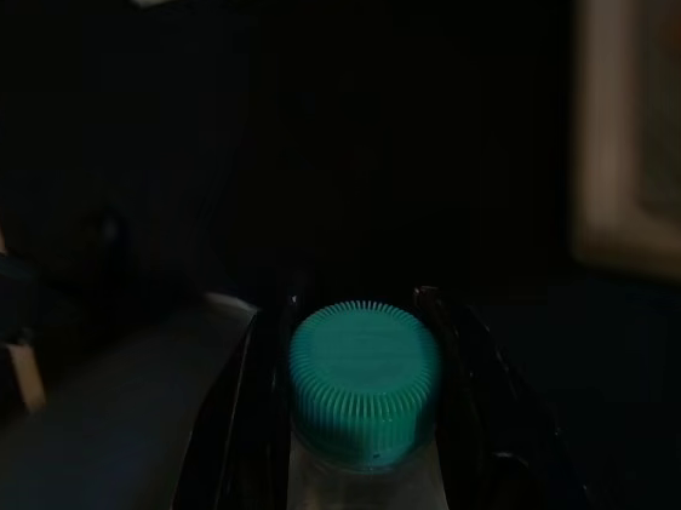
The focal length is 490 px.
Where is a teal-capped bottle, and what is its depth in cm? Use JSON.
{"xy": [365, 361], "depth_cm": 8.3}
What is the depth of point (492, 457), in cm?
6.5
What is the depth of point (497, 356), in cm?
8.1
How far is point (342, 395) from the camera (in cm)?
7.7
